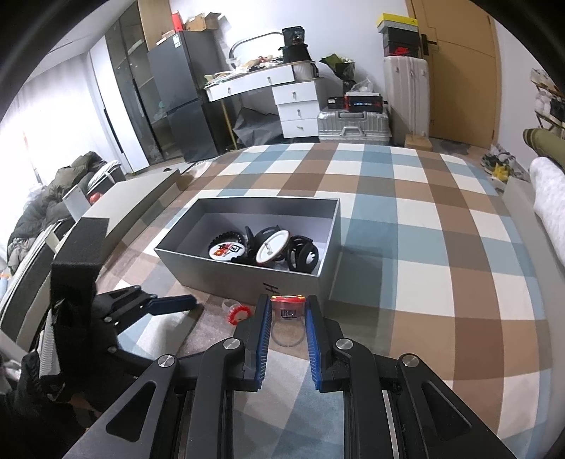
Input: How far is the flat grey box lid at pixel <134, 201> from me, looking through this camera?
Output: Approx. 38.0 cm.
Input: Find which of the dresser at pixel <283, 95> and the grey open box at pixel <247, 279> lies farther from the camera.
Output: The dresser.
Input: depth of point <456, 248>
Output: Approx. 20.8 cm.
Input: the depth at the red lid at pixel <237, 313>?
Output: Approx. 18.6 cm.
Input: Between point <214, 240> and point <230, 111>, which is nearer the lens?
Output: Point <214, 240>.
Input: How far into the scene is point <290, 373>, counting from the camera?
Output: Approx. 15.7 cm.
